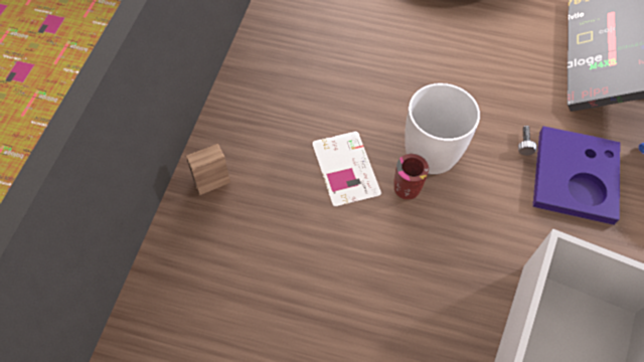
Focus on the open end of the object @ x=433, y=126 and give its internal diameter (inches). about 2.7 inches
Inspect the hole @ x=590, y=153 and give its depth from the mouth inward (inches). about 0.4 inches
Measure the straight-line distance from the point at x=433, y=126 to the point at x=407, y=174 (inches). about 2.9 inches
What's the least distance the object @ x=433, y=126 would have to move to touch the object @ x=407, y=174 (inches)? about 0.2 inches
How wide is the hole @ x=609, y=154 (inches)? about 0.4 inches
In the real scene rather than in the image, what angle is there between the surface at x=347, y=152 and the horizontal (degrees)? about 0°
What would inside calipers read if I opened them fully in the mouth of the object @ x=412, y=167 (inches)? about 0.9 inches
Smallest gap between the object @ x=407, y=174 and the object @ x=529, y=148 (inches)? about 4.7 inches
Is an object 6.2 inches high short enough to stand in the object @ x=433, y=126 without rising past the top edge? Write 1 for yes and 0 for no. 0
